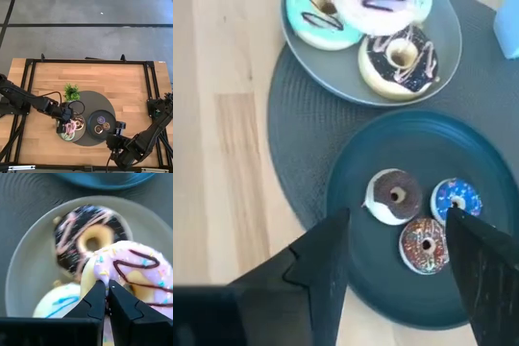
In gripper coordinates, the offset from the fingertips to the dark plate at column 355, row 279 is 0.026 m to the left, 0.115 m down and 0.113 m forward.
